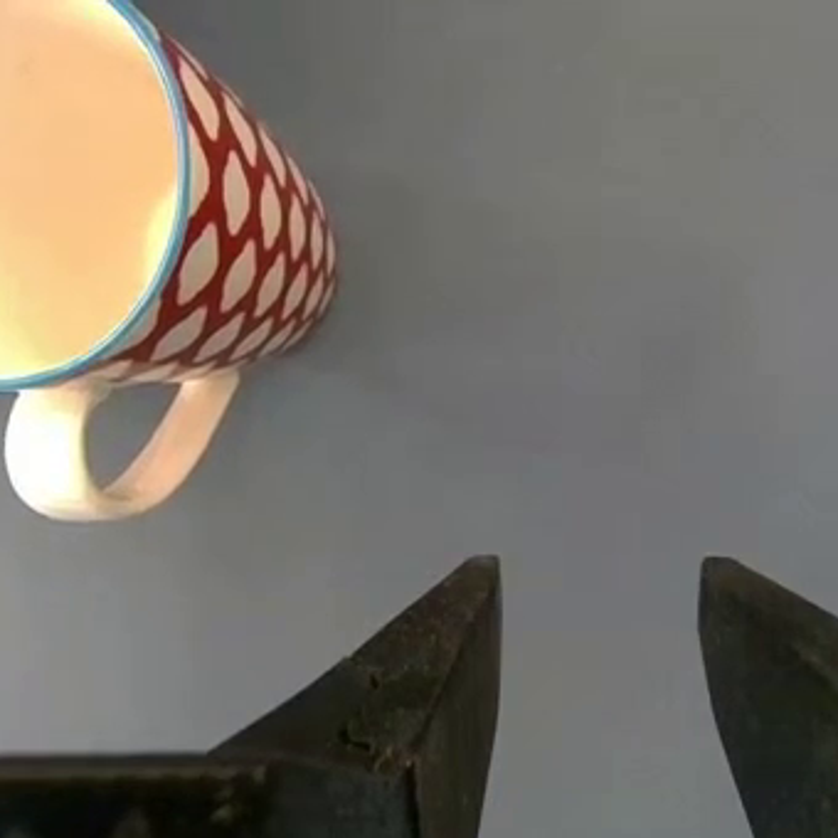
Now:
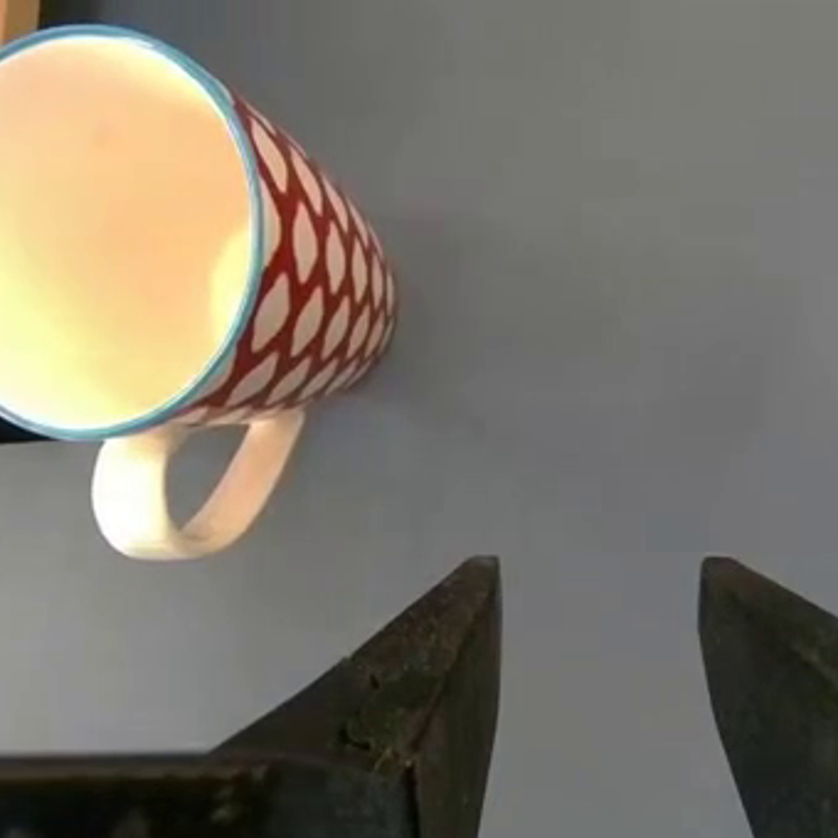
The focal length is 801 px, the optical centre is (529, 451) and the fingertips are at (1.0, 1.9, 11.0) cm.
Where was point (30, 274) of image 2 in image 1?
out of view
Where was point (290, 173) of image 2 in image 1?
[221, 120]
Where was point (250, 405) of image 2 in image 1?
[177, 361]
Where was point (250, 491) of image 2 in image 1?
[179, 452]
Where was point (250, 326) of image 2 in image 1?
[175, 277]
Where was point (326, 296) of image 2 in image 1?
[260, 251]
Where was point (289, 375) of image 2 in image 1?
[220, 332]
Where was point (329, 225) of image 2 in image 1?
[263, 177]
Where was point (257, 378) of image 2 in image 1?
[184, 332]
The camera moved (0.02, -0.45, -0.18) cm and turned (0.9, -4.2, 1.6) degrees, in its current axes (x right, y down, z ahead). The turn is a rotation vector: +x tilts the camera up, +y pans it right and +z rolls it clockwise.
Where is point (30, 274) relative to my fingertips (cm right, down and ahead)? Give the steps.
Same point in image 1: out of view, so can't triangulate
Depth ≈ 16.3 cm
Right of the camera = (x - centre x) × depth / focal length = (30 - 529) × 16.3 / 801 = -10.2 cm
Down from the camera = (y - centre y) × depth / focal length = (274 - 451) × 16.3 / 801 = -3.6 cm
From the fingertips = (right, down, depth) - fingertips = (-10.2, -3.6, 16.3) - (1.0, 1.9, 11.0) = (-11.2, -5.5, 5.3) cm
Is that point where the fingertips would close? no
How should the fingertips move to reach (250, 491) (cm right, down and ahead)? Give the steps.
Same point in image 1: (179, 452)
Lens distortion: small
With the camera's turn undone = (179, 452) rotated by (-0.9, 4.2, -1.6) degrees = (247, 473)
Parallax in y = 473 - 491 = -18 px
Pixels from centre = 473 - 451 = 22 px
Depth = (focal length × move down - pixels from centre × move ahead) / parallax = (801 × (-0.45) - 22 × (-0.18)) / (-18) = (-360.45 - (-3.96)) / (-18) = -356.49 / (-18) = 19.8 cm
Right of the camera = (x - centre x) × depth / focal length = (250 - 529) × 19.8 / 801 = -6.9 cm
Down from the camera = (y - centre y) × depth / focal length = (491 - 451) × 19.8 / 801 = 1.0 cm
From the fingertips = (right, down, depth) - fingertips = (-6.9, 1.0, 19.8) - (1.0, 1.9, 11.0) = (-7.9, -0.9, 8.8) cm
Is that point where the fingertips would close? no
